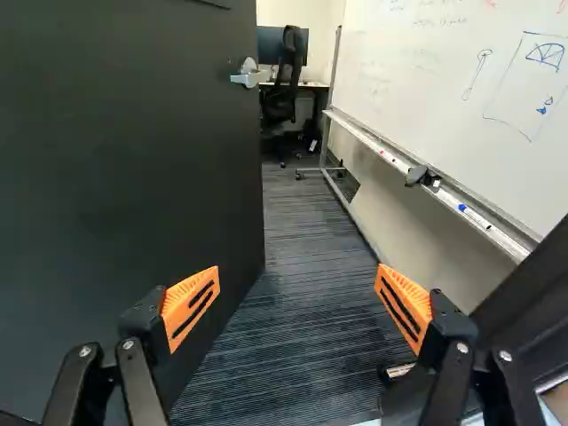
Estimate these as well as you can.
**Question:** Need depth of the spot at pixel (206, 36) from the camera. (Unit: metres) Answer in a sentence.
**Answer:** The camera is 0.50 m from the spot at pixel (206, 36).

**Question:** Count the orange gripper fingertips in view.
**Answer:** Two fingertips.

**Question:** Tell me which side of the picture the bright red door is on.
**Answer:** The door is on the left side, but it is dark grey or black, not bright red.

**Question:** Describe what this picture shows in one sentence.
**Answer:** A two-fingered gripper with orange tips is in an office, with a dark door on the left, a whiteboard on the right, and a chair and desk with a monitor in the background.

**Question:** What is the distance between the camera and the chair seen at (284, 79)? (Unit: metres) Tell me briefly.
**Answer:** Somewhere near 2.03 m.

